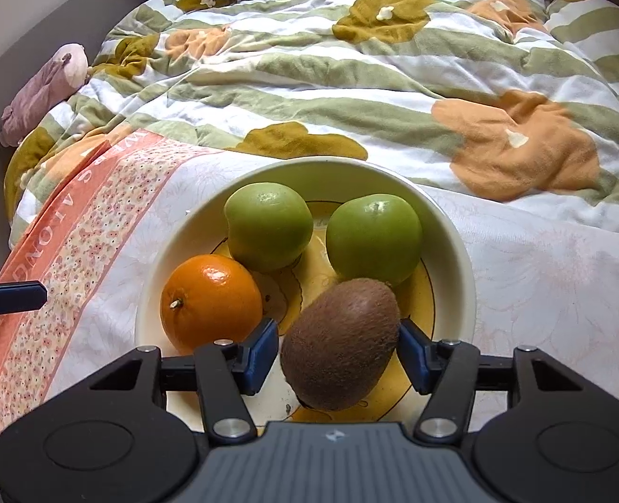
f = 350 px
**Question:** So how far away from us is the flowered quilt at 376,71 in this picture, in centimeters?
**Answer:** The camera is 61.0 cm from the flowered quilt at 376,71.

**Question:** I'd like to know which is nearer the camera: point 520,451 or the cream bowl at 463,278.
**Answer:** Should be point 520,451.

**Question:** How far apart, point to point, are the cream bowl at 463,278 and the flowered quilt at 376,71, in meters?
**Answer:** Estimated: 0.577 m.

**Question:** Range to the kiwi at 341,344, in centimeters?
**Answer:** Maybe 11.9 cm.

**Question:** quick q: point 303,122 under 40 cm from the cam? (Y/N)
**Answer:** N

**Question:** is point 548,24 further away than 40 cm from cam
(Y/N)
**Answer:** Y

